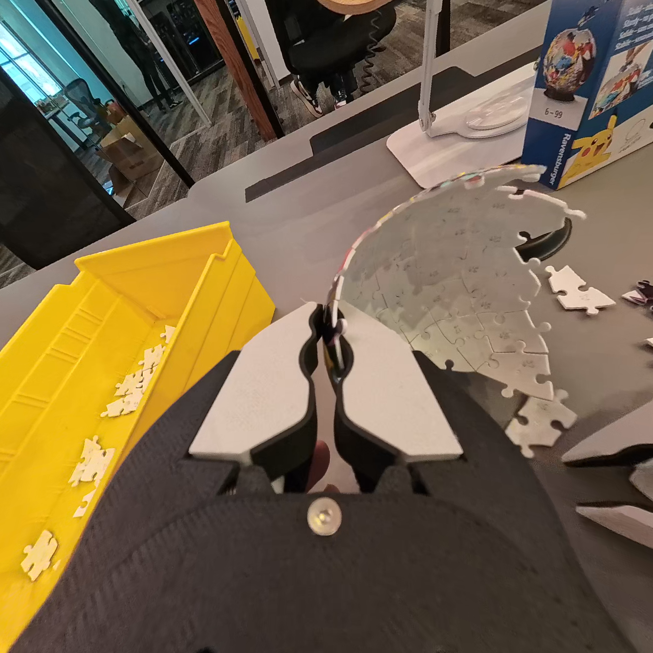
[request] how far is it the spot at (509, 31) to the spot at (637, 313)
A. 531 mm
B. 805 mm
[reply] A
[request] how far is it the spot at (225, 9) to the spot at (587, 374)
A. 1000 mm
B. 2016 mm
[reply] B
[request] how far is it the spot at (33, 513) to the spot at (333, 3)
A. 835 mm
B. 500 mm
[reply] B
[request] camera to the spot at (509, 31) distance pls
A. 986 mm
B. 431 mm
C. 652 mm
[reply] B
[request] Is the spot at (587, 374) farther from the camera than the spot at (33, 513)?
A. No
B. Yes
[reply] A
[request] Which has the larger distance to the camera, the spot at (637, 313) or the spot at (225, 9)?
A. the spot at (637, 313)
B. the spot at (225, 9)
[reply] B
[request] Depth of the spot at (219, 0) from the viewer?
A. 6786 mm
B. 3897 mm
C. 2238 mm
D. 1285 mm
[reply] D
